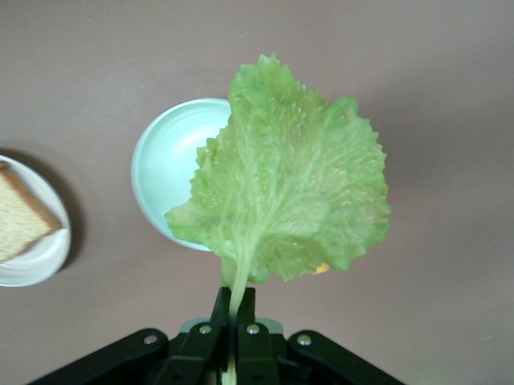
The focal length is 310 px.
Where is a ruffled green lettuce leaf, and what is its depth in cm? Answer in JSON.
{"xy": [289, 192], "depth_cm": 15.2}
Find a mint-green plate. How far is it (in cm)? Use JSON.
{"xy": [164, 176], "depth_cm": 41.0}
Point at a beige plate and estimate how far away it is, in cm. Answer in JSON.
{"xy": [40, 249], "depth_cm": 44.6}
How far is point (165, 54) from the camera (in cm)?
37.4
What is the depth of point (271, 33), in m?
0.364
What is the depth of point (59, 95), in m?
0.391
